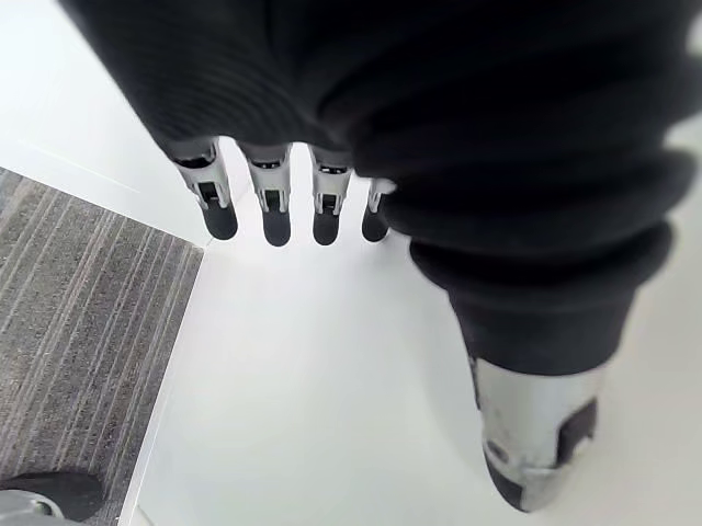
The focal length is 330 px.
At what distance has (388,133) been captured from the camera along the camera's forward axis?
5.7 centimetres

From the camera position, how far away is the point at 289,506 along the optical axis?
0.607 ft

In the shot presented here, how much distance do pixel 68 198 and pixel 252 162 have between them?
588 mm

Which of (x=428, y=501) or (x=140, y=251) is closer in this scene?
(x=428, y=501)

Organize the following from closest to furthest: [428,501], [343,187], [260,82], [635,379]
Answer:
[260,82], [635,379], [428,501], [343,187]

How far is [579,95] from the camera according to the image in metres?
0.045

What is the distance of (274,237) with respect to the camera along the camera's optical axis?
0.602ft

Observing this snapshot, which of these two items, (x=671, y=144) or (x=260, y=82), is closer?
(x=260, y=82)

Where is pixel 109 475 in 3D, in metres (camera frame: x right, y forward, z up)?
(-0.365, 0.484, -0.301)

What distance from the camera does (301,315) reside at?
10.05 inches

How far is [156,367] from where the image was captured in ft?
1.828

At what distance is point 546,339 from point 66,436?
64.0cm

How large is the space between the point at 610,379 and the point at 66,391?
64.0 cm

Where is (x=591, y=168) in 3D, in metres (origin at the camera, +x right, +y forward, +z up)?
(0.036, 0.051, 0.016)

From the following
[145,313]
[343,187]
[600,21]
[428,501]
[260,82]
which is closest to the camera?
[600,21]

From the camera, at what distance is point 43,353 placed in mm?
471

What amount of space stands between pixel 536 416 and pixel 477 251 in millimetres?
41

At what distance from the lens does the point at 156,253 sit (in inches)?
23.59

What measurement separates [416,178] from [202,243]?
0.663 m

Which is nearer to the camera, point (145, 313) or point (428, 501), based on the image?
point (428, 501)

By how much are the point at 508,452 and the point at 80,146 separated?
567 millimetres

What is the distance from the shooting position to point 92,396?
0.495 m

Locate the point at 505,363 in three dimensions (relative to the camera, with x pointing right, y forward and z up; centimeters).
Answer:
(3.1, 7.1, -2.0)
